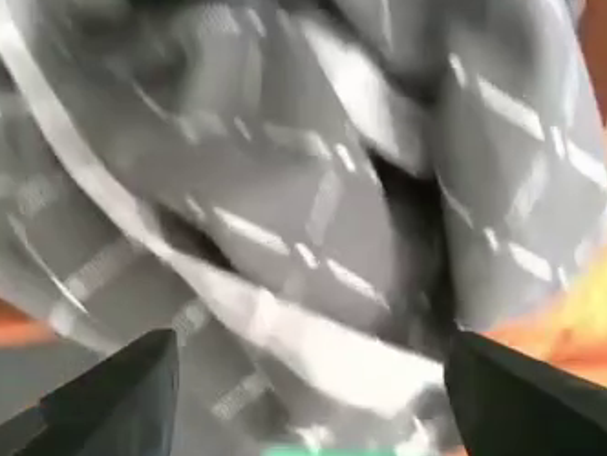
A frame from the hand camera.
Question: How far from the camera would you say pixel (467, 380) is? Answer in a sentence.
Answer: Pixel (467, 380) sits 10 centimetres from the camera.

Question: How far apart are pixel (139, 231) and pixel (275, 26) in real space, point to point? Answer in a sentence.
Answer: The distance separating pixel (139, 231) and pixel (275, 26) is roughly 7 centimetres.

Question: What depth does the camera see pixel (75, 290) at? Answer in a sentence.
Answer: Seen from the camera, pixel (75, 290) lies at a depth of 18 centimetres.

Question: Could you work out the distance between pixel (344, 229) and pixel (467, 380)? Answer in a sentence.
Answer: The distance from pixel (344, 229) to pixel (467, 380) is 7 centimetres.

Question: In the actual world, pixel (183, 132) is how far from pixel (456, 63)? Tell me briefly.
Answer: Straight-line distance, pixel (183, 132) to pixel (456, 63): 8 centimetres.

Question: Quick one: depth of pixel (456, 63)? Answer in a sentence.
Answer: Pixel (456, 63) sits 17 centimetres from the camera.

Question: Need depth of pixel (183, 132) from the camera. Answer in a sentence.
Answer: The scene depth at pixel (183, 132) is 17 centimetres.

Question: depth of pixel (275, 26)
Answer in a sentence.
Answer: From the lens, pixel (275, 26) is about 18 centimetres away.

